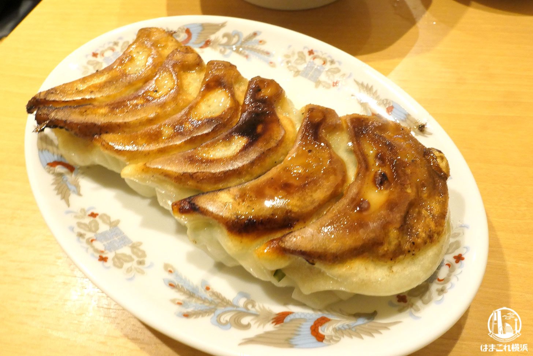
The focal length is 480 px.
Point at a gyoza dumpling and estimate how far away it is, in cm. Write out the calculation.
Pixel: (373, 220)
Edges: (308, 292), (436, 150)
Size in pixels = √((436 - 308)² + (292 - 150)²) = 191 px
Physical size ≈ 7.7 cm
Distance = focal length · physical size / size in pixels = 480 · 7.7 / 191 = 19.4 cm
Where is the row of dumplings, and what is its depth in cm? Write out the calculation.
Pixel: (260, 172)
Edges: (43, 92), (442, 249)
Size in pixels = √((442 - 43)² + (249 - 92)²) = 429 px
Physical size ≈ 18.7 cm
Distance = focal length · physical size / size in pixels = 480 · 18.7 / 429 = 20.9 cm
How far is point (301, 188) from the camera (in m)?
0.197
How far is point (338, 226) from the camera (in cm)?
18.9
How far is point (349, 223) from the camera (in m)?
0.189
